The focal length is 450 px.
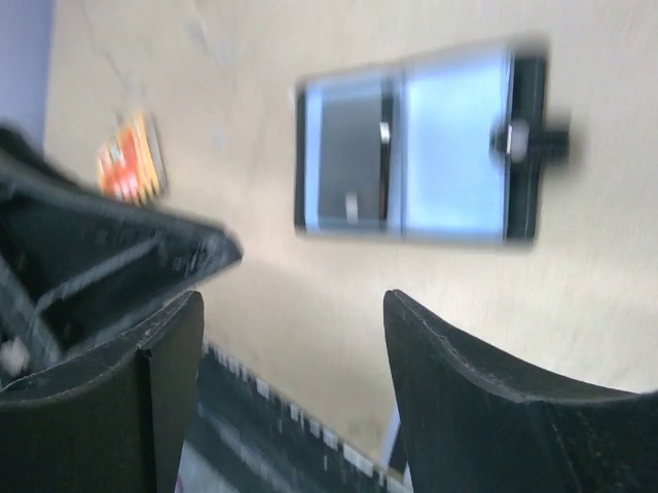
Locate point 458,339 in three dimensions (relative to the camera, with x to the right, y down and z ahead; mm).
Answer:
(29, 21, 102)

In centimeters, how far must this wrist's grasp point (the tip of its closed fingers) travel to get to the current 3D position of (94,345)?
7.9

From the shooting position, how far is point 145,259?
0.168 metres

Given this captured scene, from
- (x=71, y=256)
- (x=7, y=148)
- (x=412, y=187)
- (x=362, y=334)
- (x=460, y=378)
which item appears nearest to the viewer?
(x=460, y=378)

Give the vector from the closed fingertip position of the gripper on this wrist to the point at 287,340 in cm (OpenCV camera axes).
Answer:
(-2.1, 5.6, 20.1)

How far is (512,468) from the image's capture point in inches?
2.50

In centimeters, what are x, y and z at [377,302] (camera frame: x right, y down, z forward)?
(3.2, 3.8, 30.2)

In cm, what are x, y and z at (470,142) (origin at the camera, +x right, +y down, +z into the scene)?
(7.7, -5.7, 25.1)

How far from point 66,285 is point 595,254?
24.2cm

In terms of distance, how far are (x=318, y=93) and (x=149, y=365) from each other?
255 mm

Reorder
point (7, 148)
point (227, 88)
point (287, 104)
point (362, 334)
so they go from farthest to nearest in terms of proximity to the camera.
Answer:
point (227, 88)
point (287, 104)
point (362, 334)
point (7, 148)

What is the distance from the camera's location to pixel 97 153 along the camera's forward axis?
19.26 inches

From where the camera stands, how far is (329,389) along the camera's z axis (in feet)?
1.081

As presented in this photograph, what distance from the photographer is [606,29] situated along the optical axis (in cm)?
22.3

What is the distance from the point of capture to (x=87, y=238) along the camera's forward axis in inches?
6.29

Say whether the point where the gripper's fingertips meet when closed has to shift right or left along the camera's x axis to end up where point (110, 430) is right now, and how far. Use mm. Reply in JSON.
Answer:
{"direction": "left", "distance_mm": 24}

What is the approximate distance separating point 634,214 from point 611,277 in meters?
0.032

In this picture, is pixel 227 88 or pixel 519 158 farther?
pixel 227 88

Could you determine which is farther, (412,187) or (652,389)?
(412,187)

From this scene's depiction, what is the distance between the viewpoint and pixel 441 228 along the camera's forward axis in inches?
10.47

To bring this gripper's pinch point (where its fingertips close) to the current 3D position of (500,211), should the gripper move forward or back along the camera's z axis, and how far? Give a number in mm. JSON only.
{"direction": "forward", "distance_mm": 97}

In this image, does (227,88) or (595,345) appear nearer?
(595,345)

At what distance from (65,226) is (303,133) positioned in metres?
0.192

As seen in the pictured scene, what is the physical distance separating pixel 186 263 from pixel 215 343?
0.801 ft

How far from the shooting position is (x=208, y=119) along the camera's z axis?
0.382 metres

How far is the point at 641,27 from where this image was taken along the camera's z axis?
216 millimetres

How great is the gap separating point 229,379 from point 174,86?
272mm
